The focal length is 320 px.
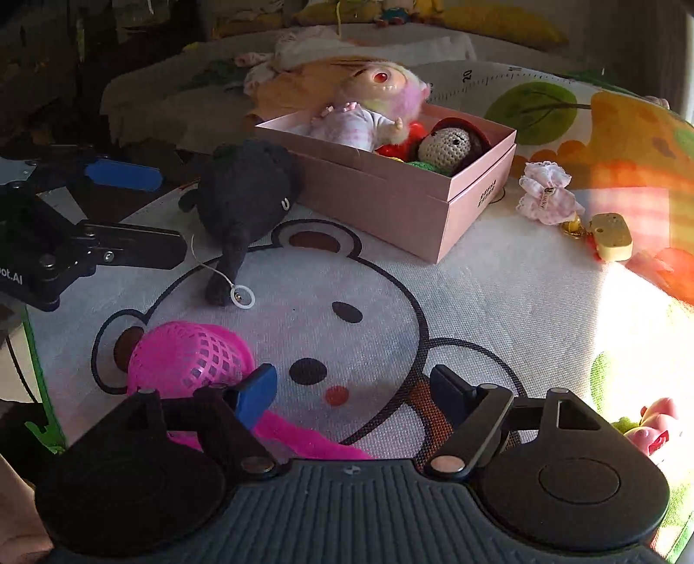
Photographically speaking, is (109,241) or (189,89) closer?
(109,241)

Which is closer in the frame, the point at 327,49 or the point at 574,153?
the point at 574,153

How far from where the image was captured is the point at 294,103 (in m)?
0.67

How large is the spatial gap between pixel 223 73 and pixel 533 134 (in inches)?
54.35

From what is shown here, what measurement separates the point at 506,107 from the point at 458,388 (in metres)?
0.48

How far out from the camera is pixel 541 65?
26.97 inches

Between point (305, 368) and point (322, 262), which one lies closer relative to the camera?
point (305, 368)

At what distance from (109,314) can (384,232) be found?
22.0cm

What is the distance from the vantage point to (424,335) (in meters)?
0.19

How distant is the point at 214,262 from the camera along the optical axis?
0.23m

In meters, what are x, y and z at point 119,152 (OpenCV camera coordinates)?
(-1.446, -0.875, 1.484)

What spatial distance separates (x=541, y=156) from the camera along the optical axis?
337 millimetres

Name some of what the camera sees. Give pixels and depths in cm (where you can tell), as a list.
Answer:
- ring (245, 297)
- cream tag (611, 236): 22.5 cm
- pink plastic mesh basket (191, 360)
- frilly pink-and-white cloth charm (546, 195): 26.2 cm
- cartoon-bear play mat (390, 312): 19.9 cm

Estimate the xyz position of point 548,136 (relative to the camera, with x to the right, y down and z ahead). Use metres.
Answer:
(0.261, -0.209, 0.334)

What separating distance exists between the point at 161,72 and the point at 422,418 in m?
2.33

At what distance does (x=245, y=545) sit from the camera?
0.115 feet

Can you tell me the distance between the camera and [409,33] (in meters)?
0.86

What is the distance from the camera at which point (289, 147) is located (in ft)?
0.82
